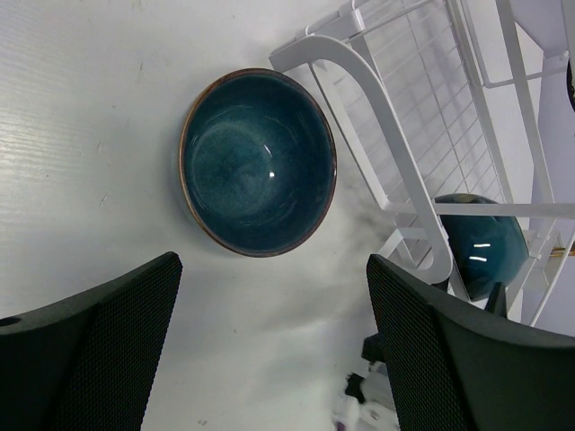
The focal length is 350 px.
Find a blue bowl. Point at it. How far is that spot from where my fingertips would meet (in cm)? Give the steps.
Where the fingertips would meet: pixel (272, 259), depth ≈ 14.9 cm
Blue bowl: pixel (258, 162), depth ≈ 32.9 cm
Ahead = object depth − fingertip depth = 32.9 − 14.9 = 18.0 cm
Right of the fingertips ≈ -2.0 cm
Down from the fingertips ≈ -7.0 cm
Straight-line distance = √(ahead² + right² + down²) = √(18.0² + (-2.0)² + (-7.0)²) = 19.4 cm
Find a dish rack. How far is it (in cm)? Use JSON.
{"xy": [396, 65], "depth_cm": 45.3}
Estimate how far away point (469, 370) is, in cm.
6.7
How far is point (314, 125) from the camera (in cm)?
30.3
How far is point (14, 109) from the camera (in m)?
0.225
